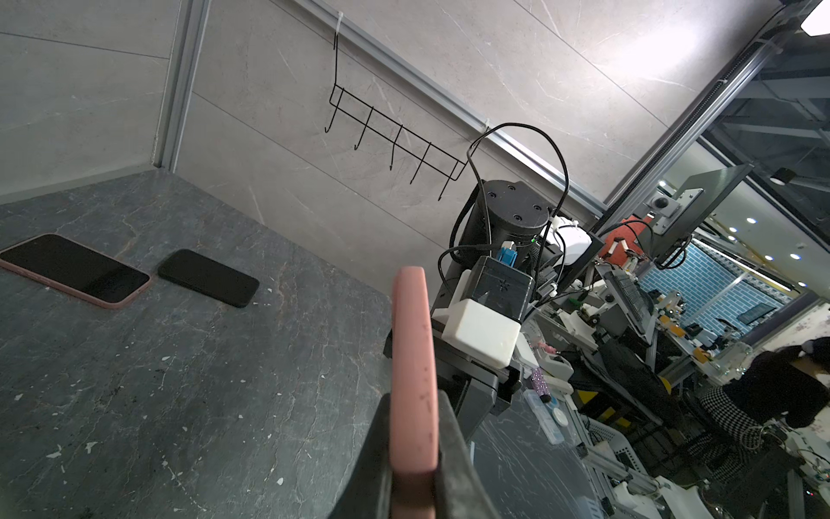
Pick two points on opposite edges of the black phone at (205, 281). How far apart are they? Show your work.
Actual size ≈ 6.9 cm
Edges: (201, 293), (214, 260)
Size in pixels = √((214 - 201)² + (293 - 260)²) = 35 px
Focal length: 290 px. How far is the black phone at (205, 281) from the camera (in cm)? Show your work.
Depth = focal length · actual size / size in pixels = 290 · 6.9 / 35 = 57.2 cm
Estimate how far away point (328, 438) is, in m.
0.44
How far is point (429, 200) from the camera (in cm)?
75.3
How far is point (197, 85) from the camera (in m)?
0.69
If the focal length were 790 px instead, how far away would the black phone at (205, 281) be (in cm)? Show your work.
Depth = focal length · actual size / size in pixels = 790 · 6.9 / 35 = 155.7 cm
